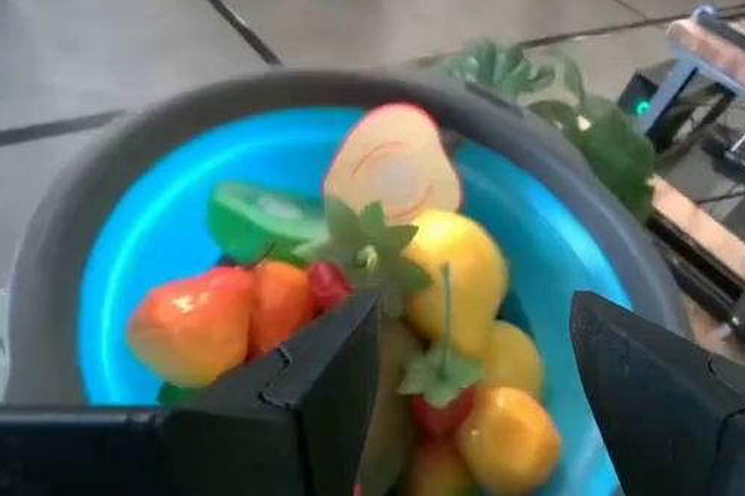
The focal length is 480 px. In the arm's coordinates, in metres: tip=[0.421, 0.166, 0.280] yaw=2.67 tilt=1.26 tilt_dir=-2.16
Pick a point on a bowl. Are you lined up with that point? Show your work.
Bowl: at (119, 239)
Going straight down, the gripper lands at: (400, 437)
Offset right in the image: about -0.095 m
Offset up in the image: about 0.037 m
Image right, in the arm's axes = (cos(yaw), sin(yaw)) = (cos(2.67), sin(2.67)) = (-0.891, 0.454)
Image up, in the arm's axes = (-sin(yaw), cos(yaw)) = (-0.454, -0.891)
Move = offset right * image right + offset up * image up = -0.095 * (-0.891, 0.454) + 0.037 * (-0.454, -0.891) = (0.068, -0.076) m
Goal = tip + move = (0.421, 0.166) + (0.068, -0.076) = (0.489, 0.090) m
Length of the move = sqrt(0.068^2 + (-0.076)^2) = 0.102 m
Lined up (within 0.02 m)? 0.102 >= 0.02, so no
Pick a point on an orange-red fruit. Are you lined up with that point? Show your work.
Orange-red fruit: at (187, 326)
Going straight down, the gripper lands at: (400, 437)
Offset right in the image: about -0.064 m
Offset up in the image: about 0.008 m
Image right, in the arm's axes = (cos(yaw), sin(yaw)) = (cos(2.67), sin(2.67)) = (-0.891, 0.454)
Image up, in the arm's axes = (-sin(yaw), cos(yaw)) = (-0.454, -0.891)
Move = offset right * image right + offset up * image up = -0.064 * (-0.891, 0.454) + 0.008 * (-0.454, -0.891) = (0.053, -0.036) m
Goal = tip + move = (0.421, 0.166) + (0.053, -0.036) = (0.474, 0.130) m
Length of the move = sqrt(0.053^2 + (-0.036)^2) = 0.064 m
Lined up (within 0.02 m)? 0.064 >= 0.02, so no
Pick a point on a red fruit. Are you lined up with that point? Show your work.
Red fruit: at (326, 283)
Going straight down, the gripper lands at: (400, 437)
Offset right in the image: about -0.033 m
Offset up in the image: about 0.032 m
Image right, in the arm's axes = (cos(yaw), sin(yaw)) = (cos(2.67), sin(2.67)) = (-0.891, 0.454)
Image up, in the arm's axes = (-sin(yaw), cos(yaw)) = (-0.454, -0.891)
Move = offset right * image right + offset up * image up = -0.033 * (-0.891, 0.454) + 0.032 * (-0.454, -0.891) = (0.015, -0.043) m
Goal = tip + move = (0.421, 0.166) + (0.015, -0.043) = (0.436, 0.123) m
Length of the move = sqrt(0.015^2 + (-0.043)^2) = 0.046 m
Lined up (within 0.02 m)? 0.046 >= 0.02, so no
